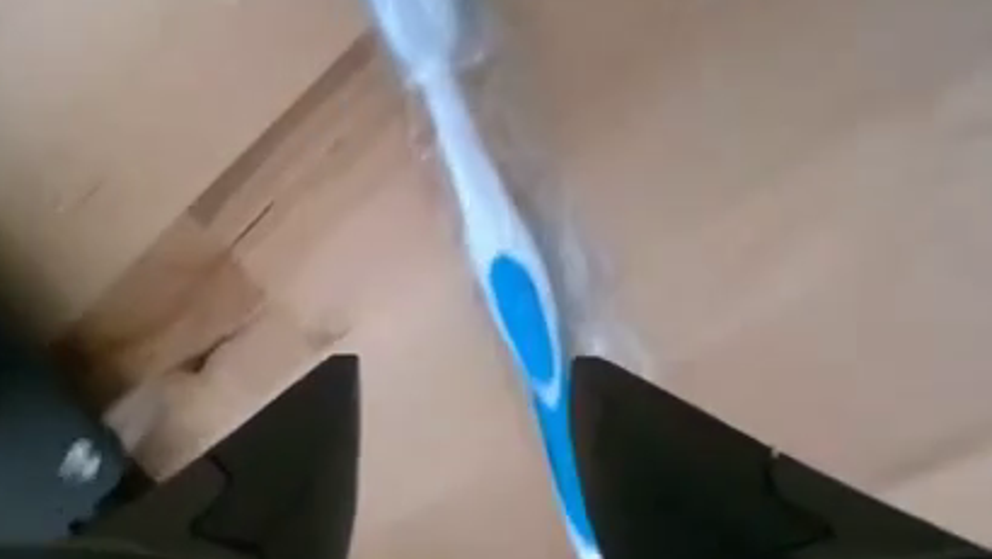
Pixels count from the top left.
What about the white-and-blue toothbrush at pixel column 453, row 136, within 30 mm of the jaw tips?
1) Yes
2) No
2)

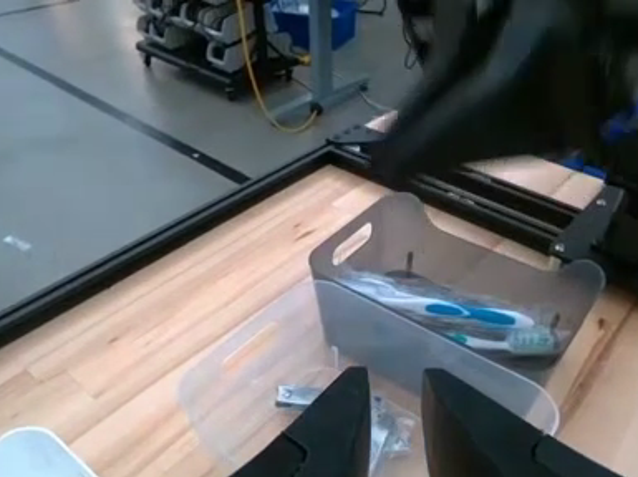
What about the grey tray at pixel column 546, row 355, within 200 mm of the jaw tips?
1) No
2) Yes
1)

